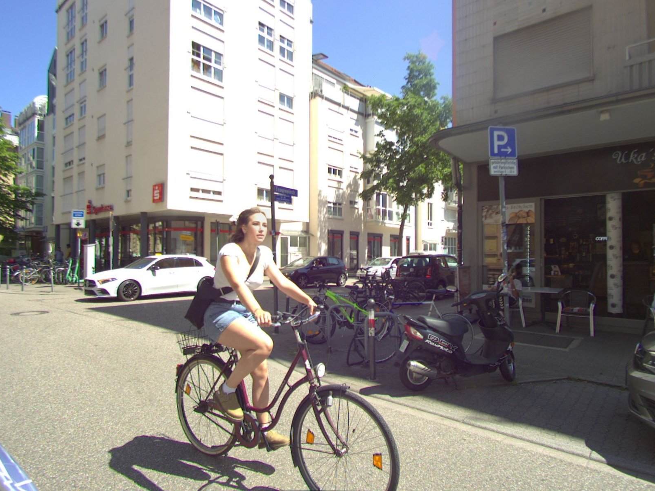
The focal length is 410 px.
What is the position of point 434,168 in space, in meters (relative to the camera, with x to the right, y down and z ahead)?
(6.83, -4.81, 26.32)

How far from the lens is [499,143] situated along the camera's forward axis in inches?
313

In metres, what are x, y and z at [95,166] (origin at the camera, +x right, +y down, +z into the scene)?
(-13.38, -4.40, 23.06)

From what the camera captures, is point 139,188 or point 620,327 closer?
point 620,327

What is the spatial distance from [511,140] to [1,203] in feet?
116

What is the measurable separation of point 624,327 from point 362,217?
81.1 feet

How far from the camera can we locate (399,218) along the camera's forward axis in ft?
113

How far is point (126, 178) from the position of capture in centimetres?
2045

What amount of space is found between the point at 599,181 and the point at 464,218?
39.7m

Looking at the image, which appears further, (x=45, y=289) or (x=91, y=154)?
(x=91, y=154)

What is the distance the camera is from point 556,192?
8191 mm

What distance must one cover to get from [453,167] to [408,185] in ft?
10.3

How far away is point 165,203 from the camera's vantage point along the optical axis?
1783 cm

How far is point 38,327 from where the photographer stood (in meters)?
7.66

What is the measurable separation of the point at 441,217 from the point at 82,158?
3147cm

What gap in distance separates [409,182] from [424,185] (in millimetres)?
1394

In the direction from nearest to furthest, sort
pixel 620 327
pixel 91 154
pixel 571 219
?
pixel 620 327, pixel 571 219, pixel 91 154

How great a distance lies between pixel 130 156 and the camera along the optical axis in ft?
66.6

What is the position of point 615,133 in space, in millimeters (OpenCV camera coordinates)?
(5032, -1900, 7294)

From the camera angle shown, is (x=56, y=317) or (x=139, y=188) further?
(x=139, y=188)

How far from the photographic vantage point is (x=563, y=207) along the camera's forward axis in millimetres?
8135

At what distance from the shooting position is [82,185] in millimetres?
24500

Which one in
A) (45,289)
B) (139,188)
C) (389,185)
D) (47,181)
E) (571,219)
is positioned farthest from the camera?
(47,181)
